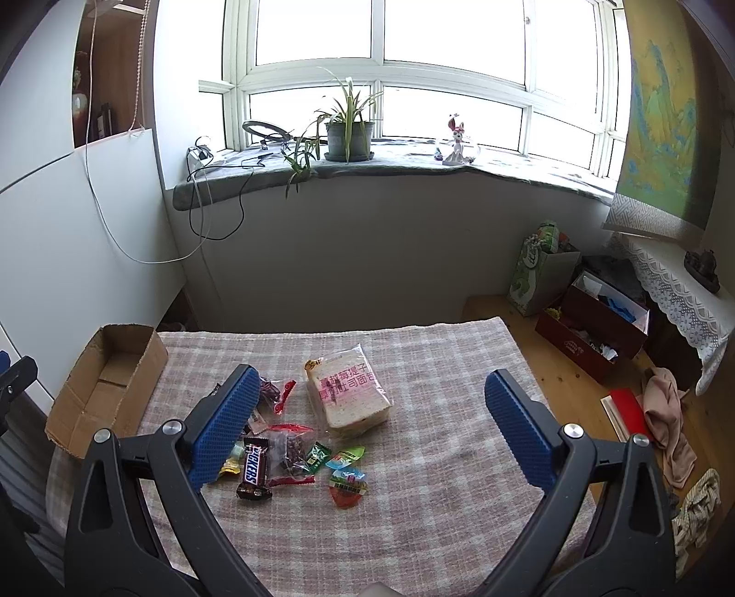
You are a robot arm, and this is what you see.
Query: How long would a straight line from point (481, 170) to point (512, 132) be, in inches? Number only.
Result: 39
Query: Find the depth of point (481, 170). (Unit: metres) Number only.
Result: 0.69
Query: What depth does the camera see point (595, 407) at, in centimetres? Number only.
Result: 54
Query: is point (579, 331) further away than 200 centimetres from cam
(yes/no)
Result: No
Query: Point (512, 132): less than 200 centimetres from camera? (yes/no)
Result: Yes
